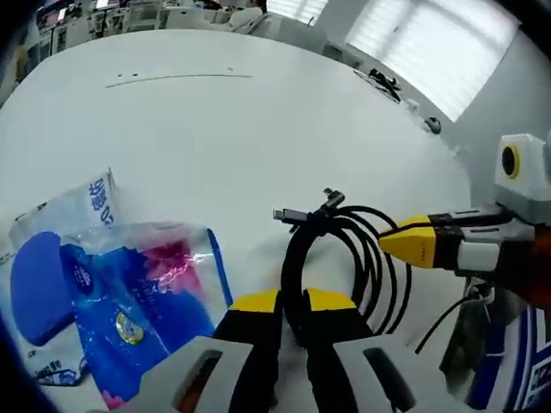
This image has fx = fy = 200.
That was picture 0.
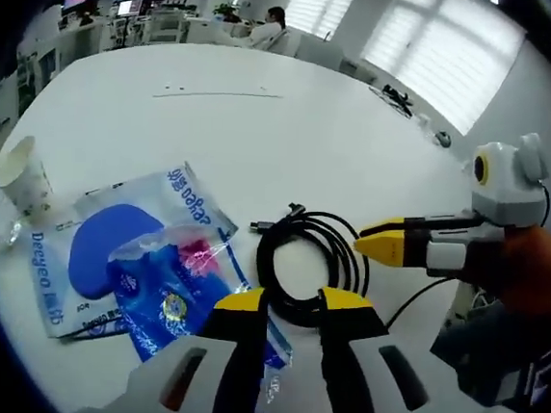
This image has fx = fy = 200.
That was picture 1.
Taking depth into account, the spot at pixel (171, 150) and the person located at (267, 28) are 217.0 cm apart.
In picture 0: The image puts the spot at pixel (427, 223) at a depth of 12.8 cm.
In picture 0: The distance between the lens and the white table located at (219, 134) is 21.7 cm.
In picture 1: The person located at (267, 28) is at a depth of 150.5 cm.
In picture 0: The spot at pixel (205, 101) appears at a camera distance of 24.8 cm.
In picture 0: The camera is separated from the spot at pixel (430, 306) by 17.4 cm.
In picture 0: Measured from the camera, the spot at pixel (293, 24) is 126.0 cm away.
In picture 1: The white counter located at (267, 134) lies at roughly 32.2 cm from the camera.
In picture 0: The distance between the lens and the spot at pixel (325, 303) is 8.4 cm.
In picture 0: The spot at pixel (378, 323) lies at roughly 14.6 cm from the camera.
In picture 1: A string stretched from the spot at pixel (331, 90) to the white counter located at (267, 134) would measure 52.2 cm.
